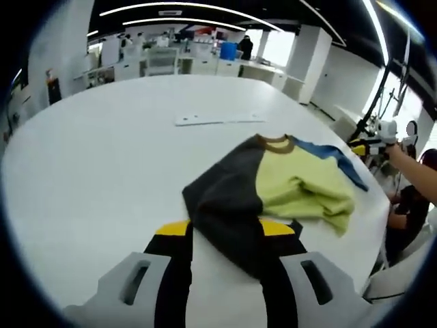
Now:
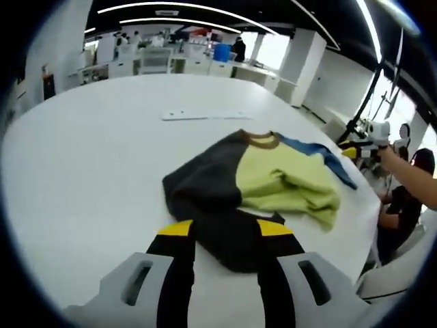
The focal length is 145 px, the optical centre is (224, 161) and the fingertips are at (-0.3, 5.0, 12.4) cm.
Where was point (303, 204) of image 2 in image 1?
[319, 210]
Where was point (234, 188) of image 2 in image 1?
[255, 198]
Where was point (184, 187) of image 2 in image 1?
[208, 199]
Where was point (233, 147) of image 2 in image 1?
[250, 154]
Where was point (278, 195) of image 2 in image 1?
[296, 202]
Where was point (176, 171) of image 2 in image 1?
[196, 180]
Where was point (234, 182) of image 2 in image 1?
[255, 190]
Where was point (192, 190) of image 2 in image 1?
[216, 203]
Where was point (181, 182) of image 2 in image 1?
[204, 192]
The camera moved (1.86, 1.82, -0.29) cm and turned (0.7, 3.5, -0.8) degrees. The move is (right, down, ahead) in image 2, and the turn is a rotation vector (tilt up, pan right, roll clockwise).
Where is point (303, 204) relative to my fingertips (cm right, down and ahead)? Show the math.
Same point in image 1: (319, 210)
Lens distortion: too large to triangulate
Depth ≈ 22.4 cm
Right of the camera ≈ 14.2 cm
Down from the camera ≈ 7.7 cm
Offset = (right, down, depth) − fingertips = (14.2, 7.7, 22.4) − (-0.3, 5.0, 12.4) = (14.5, 2.7, 10.0) cm
Would closing now pinch that exact spot? no
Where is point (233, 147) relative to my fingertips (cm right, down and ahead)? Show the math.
Same point in image 1: (250, 154)
Lens distortion: small
Without the rotation = (250, 154) rotated by (-0.7, -3.5, 0.8) degrees = (241, 156)
Shift in y = 156 − 147 = 9 px, too small to triangulate
Depth ≈ 31.1 cm
Right of the camera = (x − centre x) × depth / focal length = (233 − 224) × 31.1 / 145 = 1.9 cm
Down from the camera = (y − centre y) × depth / focal length = (147 − 161) × 31.1 / 145 = -3.0 cm
Offset = (right, down, depth) − fingertips = (1.9, -3.0, 31.1) − (-0.3, 5.0, 12.4) = (2.2, -8.0, 18.7) cm
Would closing now pinch that exact spot? no
